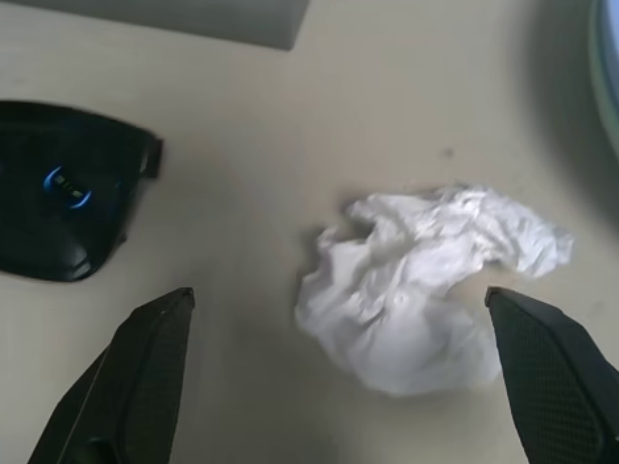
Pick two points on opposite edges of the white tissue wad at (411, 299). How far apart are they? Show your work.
Real size ≈ 6.6 cm
Edges: (361, 382), (480, 187)
Apparent size = √((480 − 361)² + (382 − 187)²) = 228 px
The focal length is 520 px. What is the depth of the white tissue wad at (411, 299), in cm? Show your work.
Distance from the camera = focal length × real size ÷ apparent size = 520 × 6.6 ÷ 228 = 15.1 cm
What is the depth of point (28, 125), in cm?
16.8
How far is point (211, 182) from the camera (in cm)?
17.8
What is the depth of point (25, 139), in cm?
16.8
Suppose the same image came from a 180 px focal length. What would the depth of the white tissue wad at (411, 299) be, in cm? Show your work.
Distance from the camera = focal length × real size ÷ apparent size = 180 × 6.6 ÷ 228 = 5.2 cm
